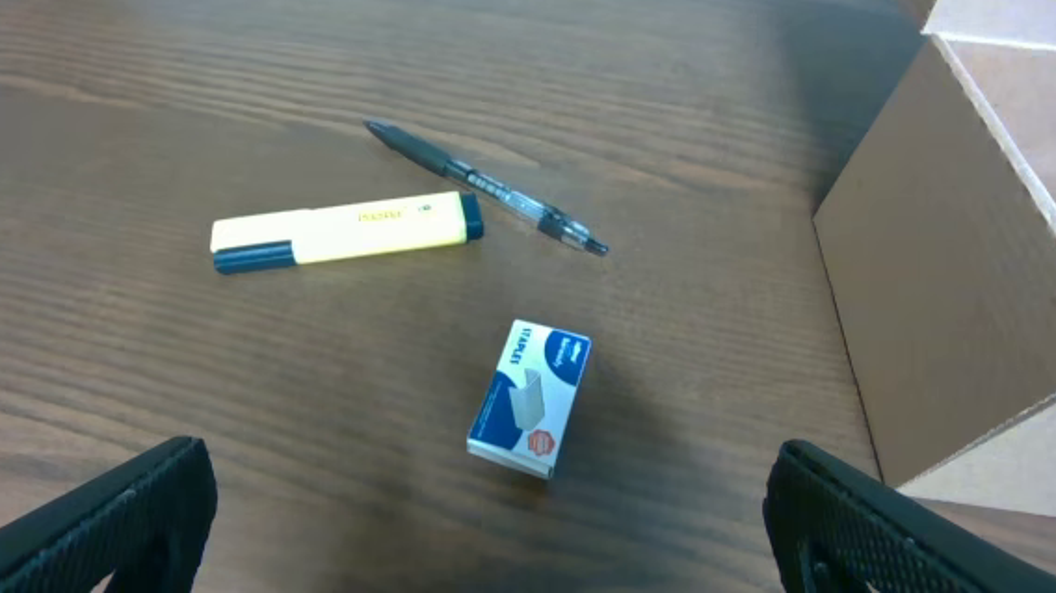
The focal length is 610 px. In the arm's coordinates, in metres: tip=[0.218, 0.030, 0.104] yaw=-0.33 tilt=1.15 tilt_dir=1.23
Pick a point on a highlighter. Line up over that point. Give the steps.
Highlighter: pixel (421, 222)
Where the gripper would land: below the picture
Gap right in the picture ≈ -0.026 m
Gap up in the picture ≈ 0.149 m
Picture right, in the arm's axes = (cos(yaw), sin(yaw)) = (cos(-0.33), sin(-0.33)) = (0.946, -0.324)
Picture up, in the arm's axes = (-sin(yaw), cos(yaw)) = (0.324, 0.946)
Move = gap right × picture right + gap up × picture up = -0.026 × (0.946, -0.324) + 0.149 × (0.324, 0.946) = (0.024, 0.149) m
Goal = tip + move = (0.218, 0.030) + (0.024, 0.149) = (0.242, 0.179) m
Length of the move = √(0.024² + 0.149²) = 0.151 m
Lined up before the move (within 0.02 m)? 0.151 ≥ 0.02, so no
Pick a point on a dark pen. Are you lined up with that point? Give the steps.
Dark pen: pixel (553, 222)
Where the gripper would land: below the picture
Gap right in the picture ≈ 0.034 m
Gap up in the picture ≈ 0.157 m
Picture right, in the arm's axes = (cos(yaw), sin(yaw)) = (cos(-0.33), sin(-0.33)) = (0.946, -0.324)
Picture up, in the arm's axes = (-sin(yaw), cos(yaw)) = (0.324, 0.946)
Move = gap right × picture right + gap up × picture up = 0.034 × (0.946, -0.324) + 0.157 × (0.324, 0.946) = (0.083, 0.138) m
Goal = tip + move = (0.218, 0.030) + (0.083, 0.138) = (0.301, 0.168) m
Length of the move = √(0.083² + 0.138²) = 0.161 m
Lined up (within 0.02 m)? 0.161 ≥ 0.02, so no
